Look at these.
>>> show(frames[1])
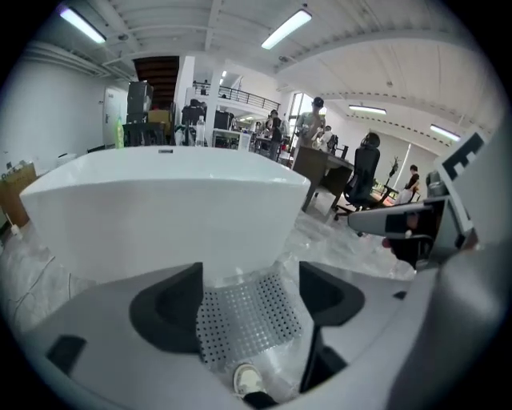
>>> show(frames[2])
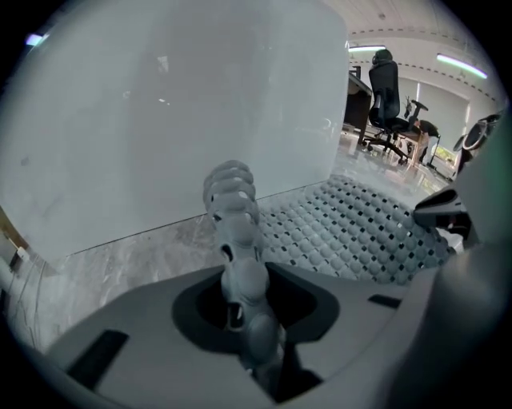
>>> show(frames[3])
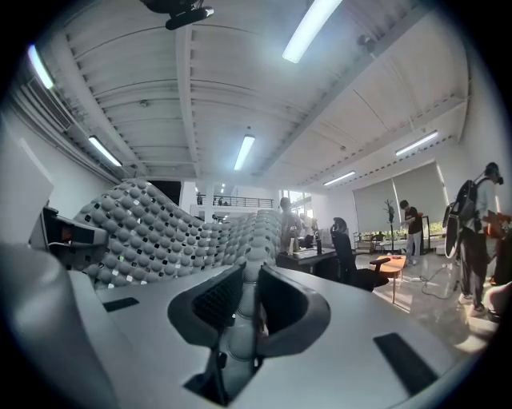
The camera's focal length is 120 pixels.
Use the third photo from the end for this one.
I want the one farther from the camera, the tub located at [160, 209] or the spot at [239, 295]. spot at [239, 295]
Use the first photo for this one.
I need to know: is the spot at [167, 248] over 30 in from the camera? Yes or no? No.
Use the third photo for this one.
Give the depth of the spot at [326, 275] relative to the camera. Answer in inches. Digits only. 58.4
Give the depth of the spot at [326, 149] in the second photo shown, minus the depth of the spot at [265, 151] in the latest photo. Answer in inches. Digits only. -93.8
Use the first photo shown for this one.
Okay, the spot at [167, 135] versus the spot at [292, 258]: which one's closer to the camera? spot at [292, 258]
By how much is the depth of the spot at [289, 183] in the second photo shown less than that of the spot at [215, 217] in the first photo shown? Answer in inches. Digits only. 2.0
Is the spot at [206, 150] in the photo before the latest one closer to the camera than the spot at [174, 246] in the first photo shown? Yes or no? Yes.
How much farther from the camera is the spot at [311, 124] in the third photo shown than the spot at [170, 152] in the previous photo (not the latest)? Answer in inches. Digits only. 57.2
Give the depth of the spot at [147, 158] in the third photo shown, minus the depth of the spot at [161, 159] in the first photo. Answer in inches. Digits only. 68.7
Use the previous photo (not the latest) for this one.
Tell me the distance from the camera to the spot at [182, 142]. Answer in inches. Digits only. 6.6
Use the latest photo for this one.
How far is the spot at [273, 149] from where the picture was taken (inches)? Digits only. 102.2
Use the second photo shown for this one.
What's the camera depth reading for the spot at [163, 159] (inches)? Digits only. 6.6
